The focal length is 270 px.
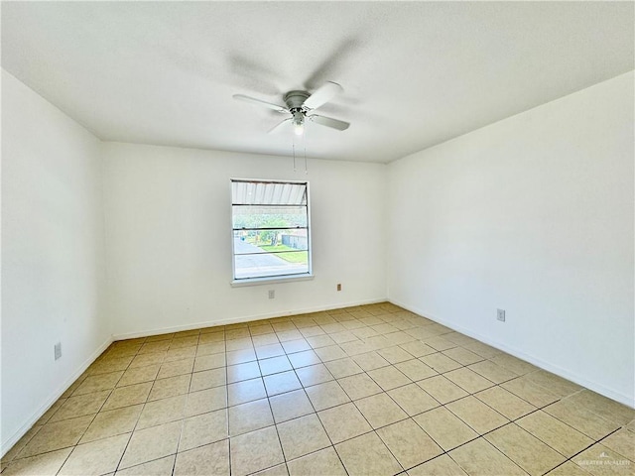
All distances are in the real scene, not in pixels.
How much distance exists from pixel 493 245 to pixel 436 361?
1.34 metres

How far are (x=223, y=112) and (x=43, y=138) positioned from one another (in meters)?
1.35

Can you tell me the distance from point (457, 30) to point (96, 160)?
3491 mm

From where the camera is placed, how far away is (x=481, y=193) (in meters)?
2.91

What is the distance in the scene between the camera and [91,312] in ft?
8.92

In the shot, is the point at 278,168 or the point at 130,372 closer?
the point at 130,372

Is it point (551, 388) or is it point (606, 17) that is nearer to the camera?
point (606, 17)

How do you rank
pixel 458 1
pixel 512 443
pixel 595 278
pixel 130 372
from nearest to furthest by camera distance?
pixel 458 1
pixel 512 443
pixel 595 278
pixel 130 372

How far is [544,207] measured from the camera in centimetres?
235

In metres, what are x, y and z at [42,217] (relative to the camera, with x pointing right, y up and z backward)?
(-2.06, 0.15, -2.00)

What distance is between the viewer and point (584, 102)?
2.06 m

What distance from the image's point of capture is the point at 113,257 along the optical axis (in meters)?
3.11

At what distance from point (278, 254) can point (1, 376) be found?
2.78 meters

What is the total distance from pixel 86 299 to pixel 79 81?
6.47 ft

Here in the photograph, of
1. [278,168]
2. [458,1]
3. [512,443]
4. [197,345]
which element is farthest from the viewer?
[278,168]

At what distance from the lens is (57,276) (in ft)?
7.10

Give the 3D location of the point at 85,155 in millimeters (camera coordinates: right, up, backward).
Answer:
(-2315, 828, -2674)

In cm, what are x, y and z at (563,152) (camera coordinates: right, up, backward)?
(203, 71, -221)

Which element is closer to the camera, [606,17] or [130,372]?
[606,17]

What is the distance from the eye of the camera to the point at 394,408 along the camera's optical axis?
1928 mm

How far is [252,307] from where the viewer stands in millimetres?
3717

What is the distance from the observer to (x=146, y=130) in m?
2.71

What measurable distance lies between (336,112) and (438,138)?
4.85ft
